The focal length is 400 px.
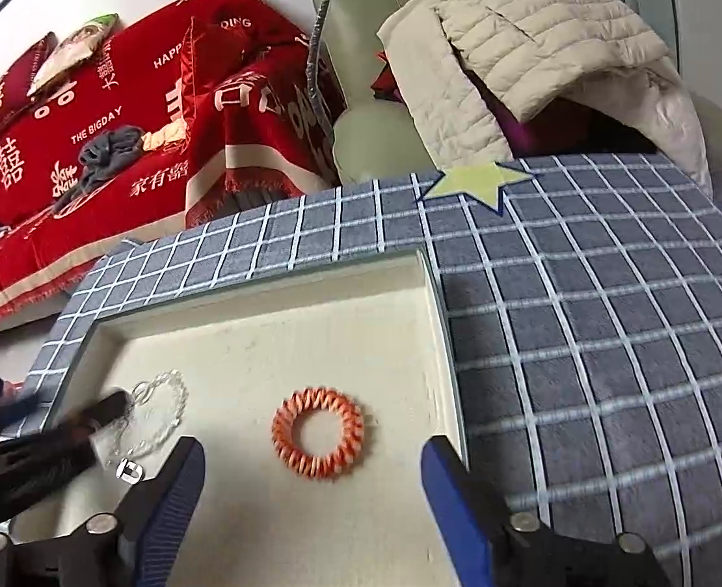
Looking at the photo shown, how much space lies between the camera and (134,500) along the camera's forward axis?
0.075 m

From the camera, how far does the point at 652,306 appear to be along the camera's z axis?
227mm

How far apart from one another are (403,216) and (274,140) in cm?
59.8

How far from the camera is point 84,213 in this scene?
3.349ft

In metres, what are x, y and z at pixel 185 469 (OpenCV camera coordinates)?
(-0.048, 0.048, 0.095)

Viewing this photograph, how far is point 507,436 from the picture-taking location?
0.630ft

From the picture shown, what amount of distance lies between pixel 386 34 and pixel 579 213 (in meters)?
0.630

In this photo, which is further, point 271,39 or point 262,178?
point 271,39

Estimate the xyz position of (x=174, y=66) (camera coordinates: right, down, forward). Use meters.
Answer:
(-0.669, -0.900, 1.237)

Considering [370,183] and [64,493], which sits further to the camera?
[370,183]

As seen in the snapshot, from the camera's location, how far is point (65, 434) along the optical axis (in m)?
0.139

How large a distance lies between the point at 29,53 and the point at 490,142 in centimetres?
208.0

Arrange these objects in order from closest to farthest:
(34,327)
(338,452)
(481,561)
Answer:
(481,561) < (338,452) < (34,327)

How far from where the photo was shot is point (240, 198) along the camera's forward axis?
0.904 metres

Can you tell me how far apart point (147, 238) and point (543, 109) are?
99.4 centimetres

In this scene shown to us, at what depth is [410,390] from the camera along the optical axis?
22.6 centimetres

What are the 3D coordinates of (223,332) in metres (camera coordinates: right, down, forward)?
(-0.107, 0.029, 0.297)

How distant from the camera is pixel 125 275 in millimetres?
418

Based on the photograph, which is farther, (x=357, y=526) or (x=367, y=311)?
(x=367, y=311)

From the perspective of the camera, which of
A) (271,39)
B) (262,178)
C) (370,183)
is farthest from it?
(271,39)

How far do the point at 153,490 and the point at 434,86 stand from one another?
0.675 metres

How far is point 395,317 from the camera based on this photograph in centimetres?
27.0

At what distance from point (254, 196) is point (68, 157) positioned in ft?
3.863
